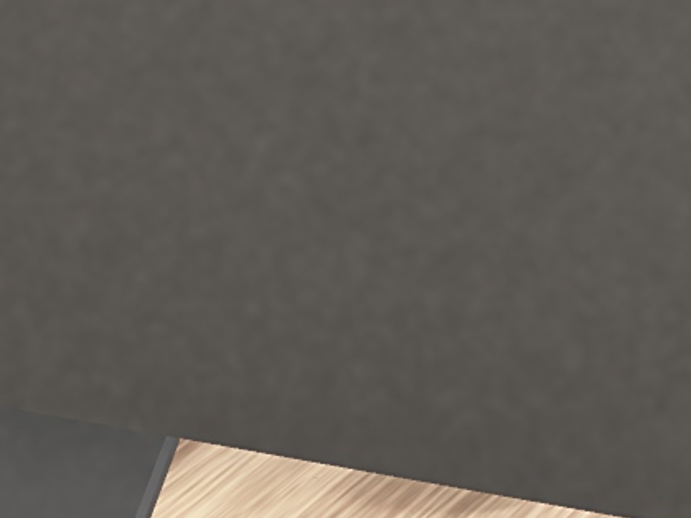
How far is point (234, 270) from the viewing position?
0.376 meters

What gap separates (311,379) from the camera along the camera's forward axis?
394 millimetres

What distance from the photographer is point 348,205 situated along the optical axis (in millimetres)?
357

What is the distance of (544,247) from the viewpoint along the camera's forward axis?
354 millimetres

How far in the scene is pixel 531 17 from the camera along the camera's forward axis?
31.8 centimetres

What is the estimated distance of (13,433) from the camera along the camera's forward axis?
1.668 ft

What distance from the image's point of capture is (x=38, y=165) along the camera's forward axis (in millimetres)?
368
